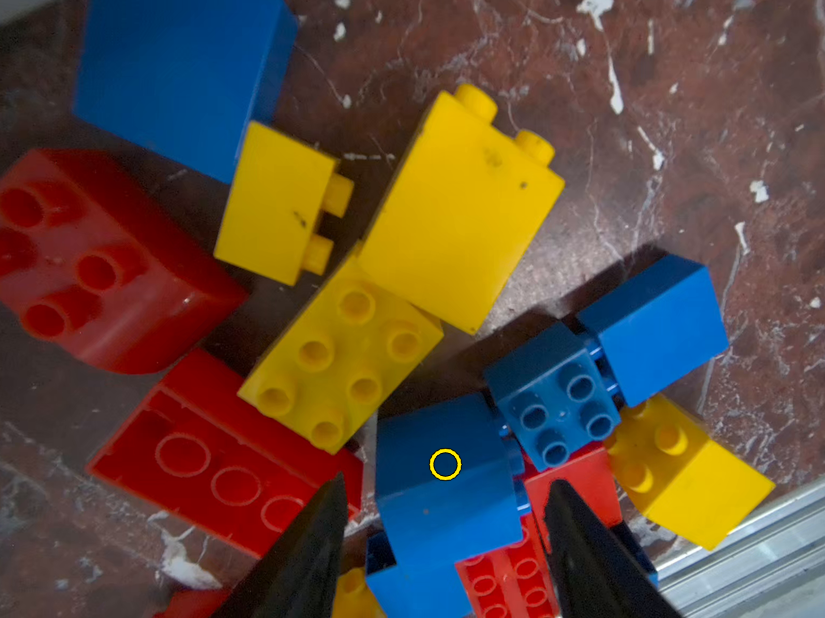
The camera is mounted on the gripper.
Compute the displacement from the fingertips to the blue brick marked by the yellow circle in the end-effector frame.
Right by 1 millimeter / up by 1 millimeter / forward by 10 millimeters
